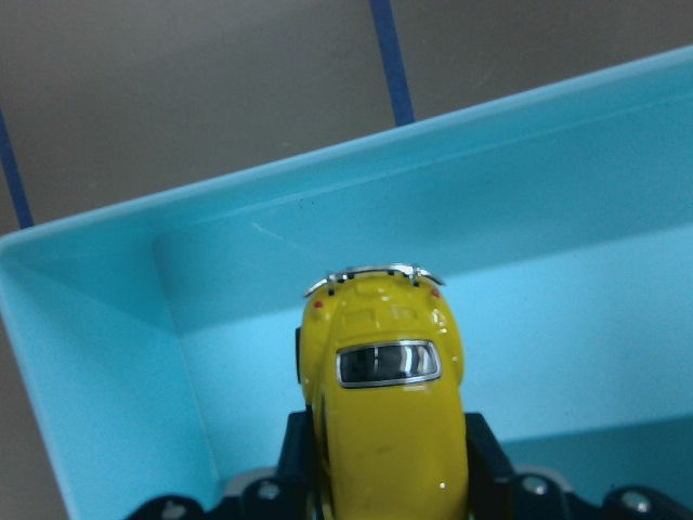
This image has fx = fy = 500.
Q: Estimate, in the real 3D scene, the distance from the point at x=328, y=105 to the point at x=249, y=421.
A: around 7.4 inches
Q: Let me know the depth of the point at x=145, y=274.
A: around 11.0 inches
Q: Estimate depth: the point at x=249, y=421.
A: around 11.7 inches
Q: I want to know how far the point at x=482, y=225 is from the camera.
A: around 10.0 inches
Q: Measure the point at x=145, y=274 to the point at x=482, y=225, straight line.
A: around 7.3 inches
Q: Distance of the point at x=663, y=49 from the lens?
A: around 9.2 inches
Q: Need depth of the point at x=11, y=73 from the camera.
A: around 11.8 inches
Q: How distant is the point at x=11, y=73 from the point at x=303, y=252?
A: around 8.3 inches
